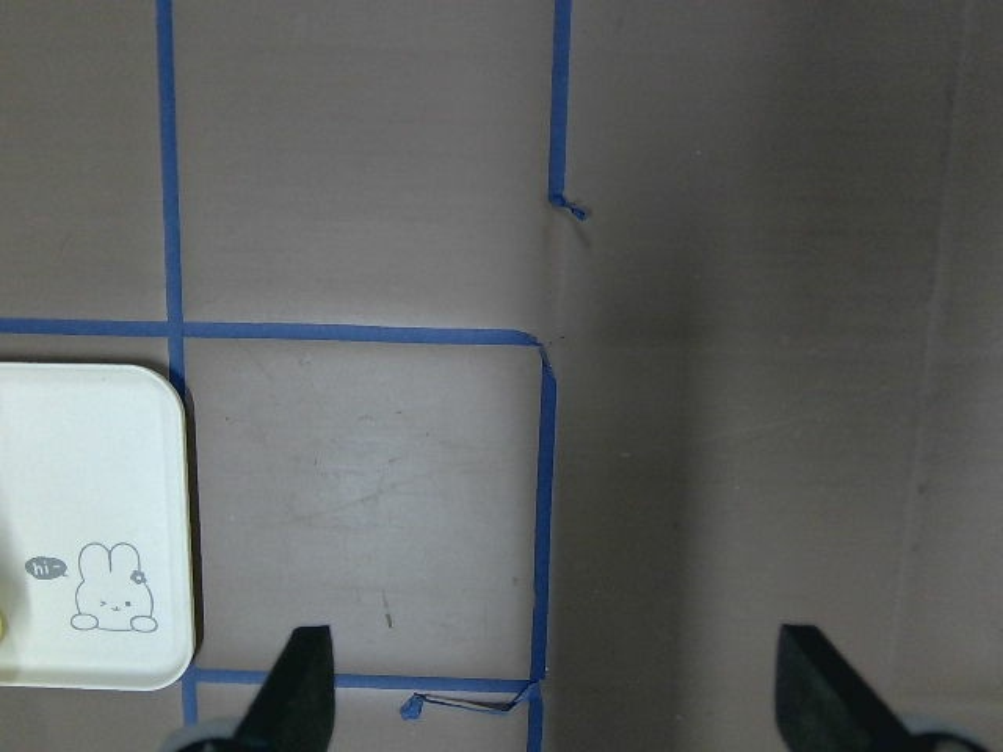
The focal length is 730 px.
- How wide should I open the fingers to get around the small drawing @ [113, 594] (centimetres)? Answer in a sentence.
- From the image, the width of the small drawing @ [113, 594] is estimated at 4.8 centimeters.
